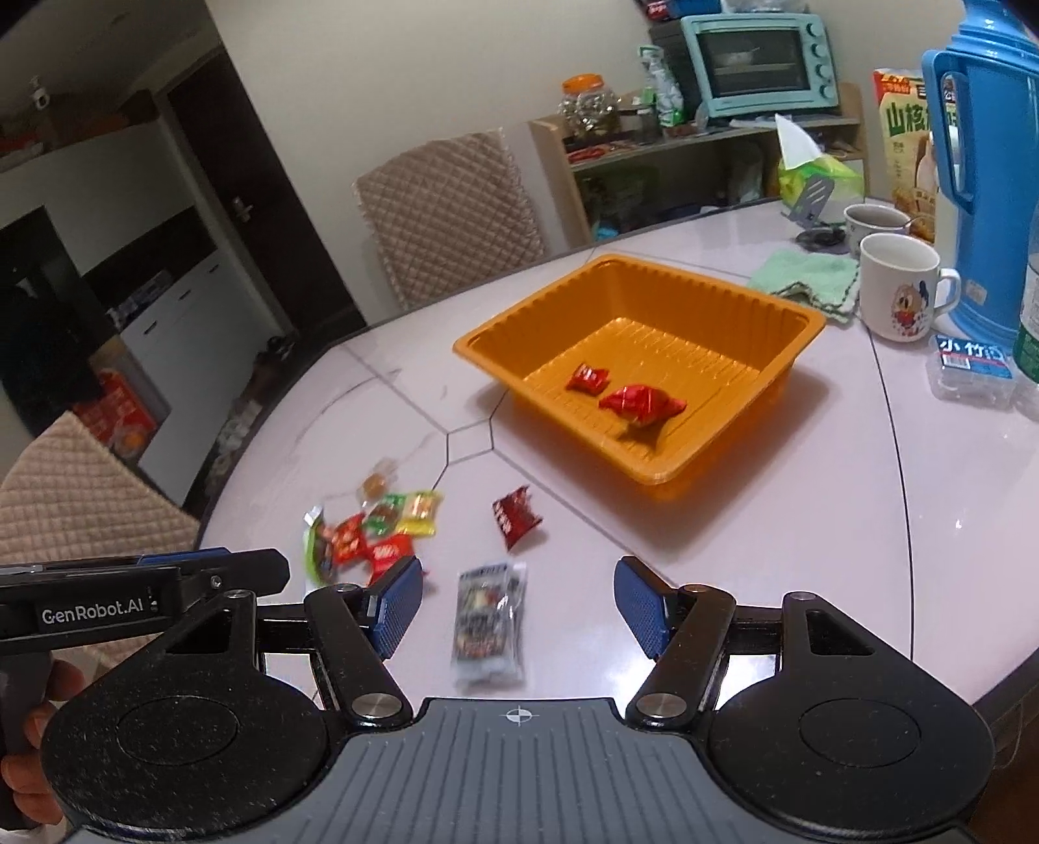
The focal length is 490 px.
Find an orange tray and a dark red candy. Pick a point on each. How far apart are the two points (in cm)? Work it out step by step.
Orange tray: pixel (708, 341), depth: about 42.9 cm
Dark red candy: pixel (640, 406), depth: about 35.8 cm
Offset across the image: about 11.3 cm
Depth offset = 42.9 - 35.8 = 7.1 cm
Distance = sqrt(offset across the image^2 + depth offset^2) = sqrt(11.3^2 + 7.1^2) = 13.3 cm
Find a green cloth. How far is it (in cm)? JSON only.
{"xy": [824, 282], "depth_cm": 41.5}
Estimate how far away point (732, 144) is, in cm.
111.9
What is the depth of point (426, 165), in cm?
110.2
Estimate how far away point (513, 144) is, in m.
1.254
